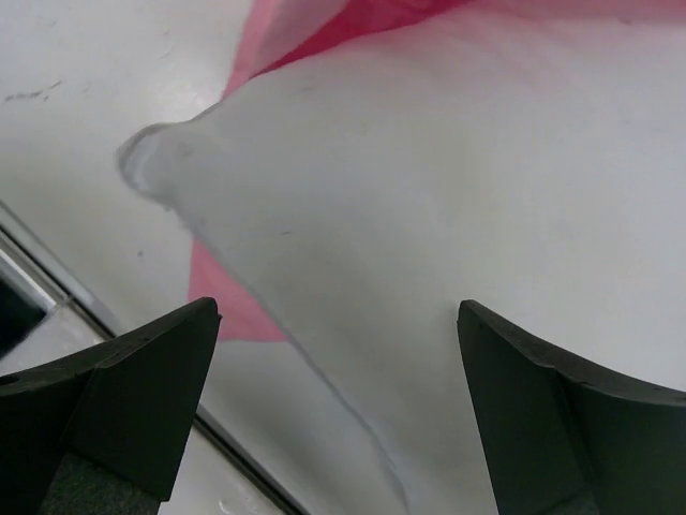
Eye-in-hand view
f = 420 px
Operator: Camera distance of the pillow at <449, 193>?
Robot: Close to 33 centimetres.
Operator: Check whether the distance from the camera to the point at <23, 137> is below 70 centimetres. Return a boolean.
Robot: true
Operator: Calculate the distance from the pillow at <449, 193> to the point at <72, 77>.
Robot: Straight line: 30 centimetres.
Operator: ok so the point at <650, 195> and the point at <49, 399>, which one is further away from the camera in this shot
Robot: Farther: the point at <650, 195>
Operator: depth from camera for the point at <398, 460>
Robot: Its depth is about 34 centimetres.
